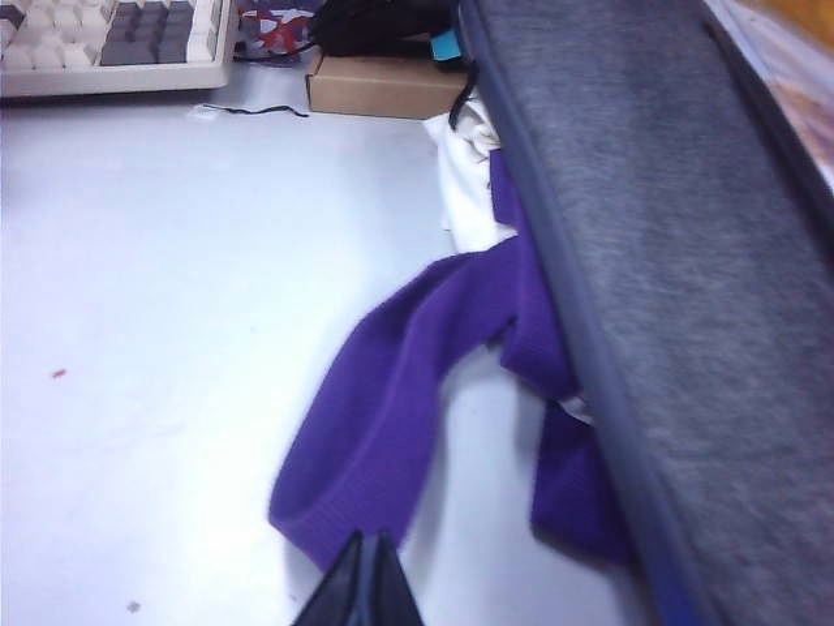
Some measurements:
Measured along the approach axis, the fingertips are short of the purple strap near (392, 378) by 4.4 inches.
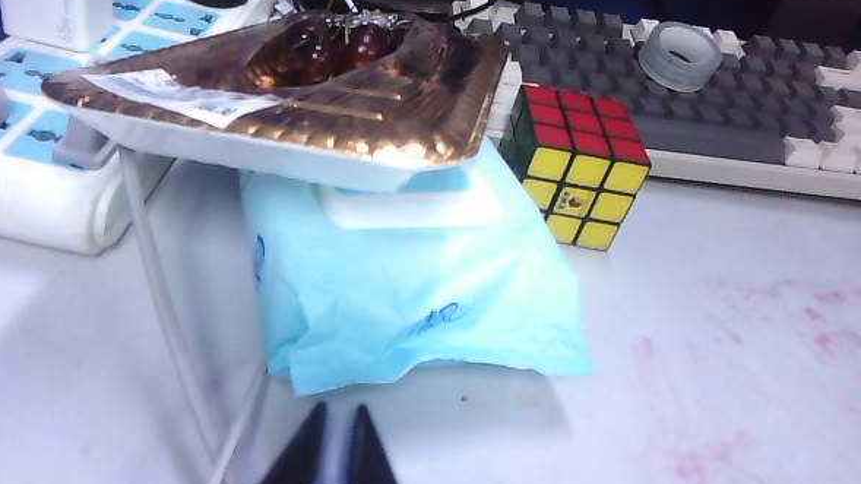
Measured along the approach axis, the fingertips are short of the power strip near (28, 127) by 7.2 inches.
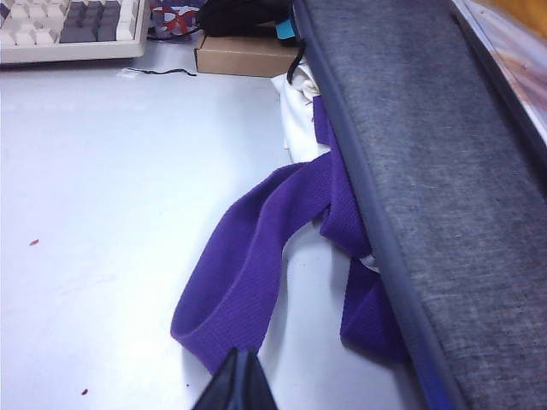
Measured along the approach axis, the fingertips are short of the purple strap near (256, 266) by 4.0 inches.
